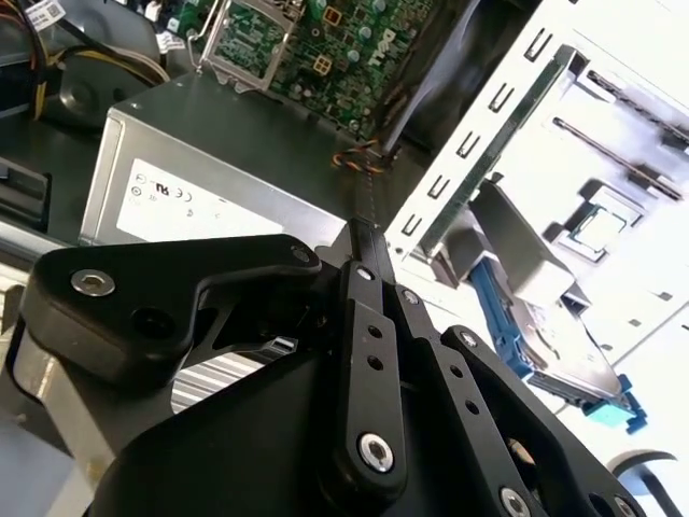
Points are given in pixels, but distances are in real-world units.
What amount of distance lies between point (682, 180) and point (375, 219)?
300 millimetres

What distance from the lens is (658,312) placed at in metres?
0.45

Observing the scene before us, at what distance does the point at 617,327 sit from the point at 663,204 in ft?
0.50

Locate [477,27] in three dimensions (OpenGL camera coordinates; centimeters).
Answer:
(5.5, 9.5, -17.5)

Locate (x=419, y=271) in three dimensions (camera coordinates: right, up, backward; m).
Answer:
(0.050, -0.009, -0.282)

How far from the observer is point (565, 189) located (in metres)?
0.36

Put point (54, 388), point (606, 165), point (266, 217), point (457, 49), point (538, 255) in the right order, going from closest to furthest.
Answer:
point (54, 388) → point (457, 49) → point (266, 217) → point (538, 255) → point (606, 165)

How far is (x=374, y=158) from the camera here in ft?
0.96

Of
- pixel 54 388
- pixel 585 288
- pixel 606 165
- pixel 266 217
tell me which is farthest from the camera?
pixel 585 288

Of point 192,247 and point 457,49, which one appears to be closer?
point 192,247

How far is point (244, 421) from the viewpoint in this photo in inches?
2.56

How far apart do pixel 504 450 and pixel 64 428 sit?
7.3 centimetres

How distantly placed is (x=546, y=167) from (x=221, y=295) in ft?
1.12

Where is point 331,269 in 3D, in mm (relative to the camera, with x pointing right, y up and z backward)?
(-3, -3, -120)

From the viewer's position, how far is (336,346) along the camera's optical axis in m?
0.09

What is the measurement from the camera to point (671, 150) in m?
0.34

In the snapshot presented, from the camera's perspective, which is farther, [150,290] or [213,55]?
[213,55]

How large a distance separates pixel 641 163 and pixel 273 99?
0.30 metres

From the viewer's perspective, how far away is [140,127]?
0.639ft

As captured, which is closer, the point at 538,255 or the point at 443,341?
the point at 443,341

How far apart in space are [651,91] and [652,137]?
37 millimetres

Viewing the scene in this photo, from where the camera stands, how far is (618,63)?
31.7 cm

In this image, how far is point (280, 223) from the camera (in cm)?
22.0
